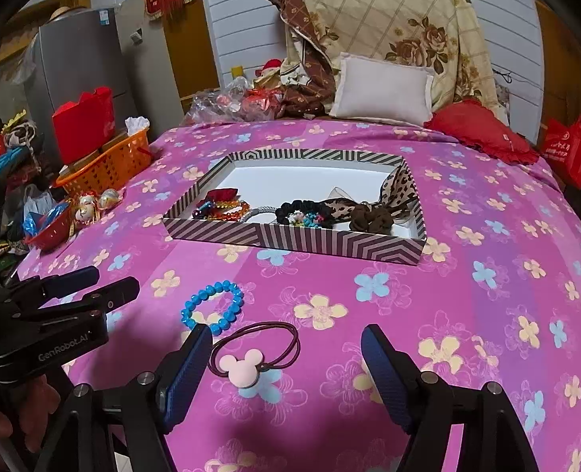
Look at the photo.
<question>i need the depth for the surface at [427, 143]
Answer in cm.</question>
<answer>Roughly 54.5 centimeters.</answer>
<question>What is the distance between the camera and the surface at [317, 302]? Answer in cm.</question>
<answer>It's about 22.1 centimeters away.</answer>
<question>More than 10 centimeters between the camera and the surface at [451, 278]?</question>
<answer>Yep</answer>
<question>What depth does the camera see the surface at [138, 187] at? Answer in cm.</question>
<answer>About 48.9 centimeters.</answer>
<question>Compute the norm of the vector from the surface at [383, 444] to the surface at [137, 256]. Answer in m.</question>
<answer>Around 0.369 meters, point to point.</answer>
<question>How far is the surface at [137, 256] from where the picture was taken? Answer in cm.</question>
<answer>I'd say 30.9 centimeters.</answer>
